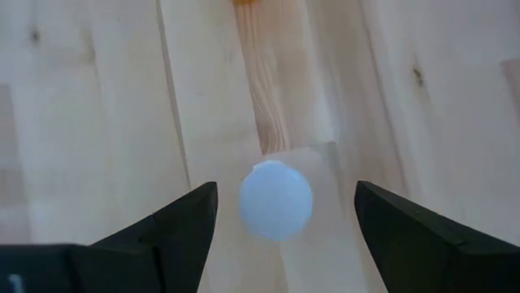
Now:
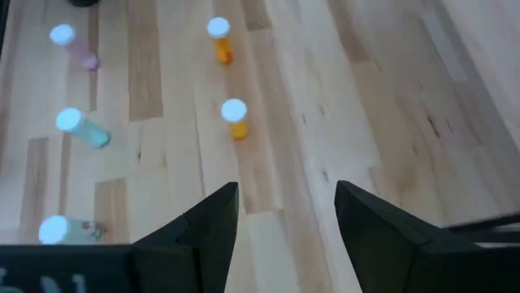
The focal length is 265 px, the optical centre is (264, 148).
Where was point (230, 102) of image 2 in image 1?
out of view
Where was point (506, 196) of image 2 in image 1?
out of view
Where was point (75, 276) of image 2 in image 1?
on the gripper
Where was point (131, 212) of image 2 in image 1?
[28, 150]
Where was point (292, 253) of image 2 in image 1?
[352, 226]
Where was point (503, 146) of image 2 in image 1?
out of view
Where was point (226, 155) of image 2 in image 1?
[217, 35]
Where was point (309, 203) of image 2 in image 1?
[386, 132]
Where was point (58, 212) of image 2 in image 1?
out of view
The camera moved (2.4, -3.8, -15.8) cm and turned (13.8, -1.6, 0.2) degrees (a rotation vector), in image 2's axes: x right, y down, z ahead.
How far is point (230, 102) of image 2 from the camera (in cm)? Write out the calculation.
In image 1: out of view, so can't triangulate
Depth ~ 28.5 cm
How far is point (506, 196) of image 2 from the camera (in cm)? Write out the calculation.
In image 1: out of view, so can't triangulate
Depth ~ 30.6 cm
